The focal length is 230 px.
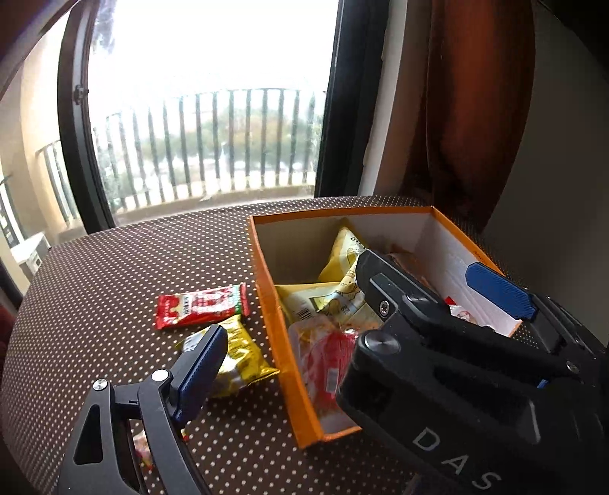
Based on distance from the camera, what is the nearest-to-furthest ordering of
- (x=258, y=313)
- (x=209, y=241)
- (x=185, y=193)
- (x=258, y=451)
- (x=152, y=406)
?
1. (x=152, y=406)
2. (x=258, y=451)
3. (x=258, y=313)
4. (x=209, y=241)
5. (x=185, y=193)

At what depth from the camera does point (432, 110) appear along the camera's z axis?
45.0 centimetres

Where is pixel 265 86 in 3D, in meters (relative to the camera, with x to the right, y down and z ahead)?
(-0.106, -0.445, 0.472)

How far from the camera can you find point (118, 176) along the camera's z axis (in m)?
0.478

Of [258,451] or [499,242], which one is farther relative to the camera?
[499,242]

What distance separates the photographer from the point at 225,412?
201 millimetres

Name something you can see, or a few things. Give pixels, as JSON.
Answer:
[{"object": "balcony window", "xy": [212, 114]}]

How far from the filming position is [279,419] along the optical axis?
203 millimetres

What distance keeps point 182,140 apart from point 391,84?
0.565 meters

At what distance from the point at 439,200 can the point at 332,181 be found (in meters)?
0.343

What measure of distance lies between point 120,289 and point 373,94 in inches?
28.33

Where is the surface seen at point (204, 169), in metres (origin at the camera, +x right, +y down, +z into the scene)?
(-0.297, -0.260, 0.593)

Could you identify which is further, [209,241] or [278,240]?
[209,241]

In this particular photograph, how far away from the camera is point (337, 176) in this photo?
689mm

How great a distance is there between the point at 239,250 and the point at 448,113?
613mm

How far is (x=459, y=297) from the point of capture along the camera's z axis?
300mm

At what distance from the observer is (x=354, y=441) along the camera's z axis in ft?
0.606

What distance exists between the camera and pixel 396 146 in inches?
21.56
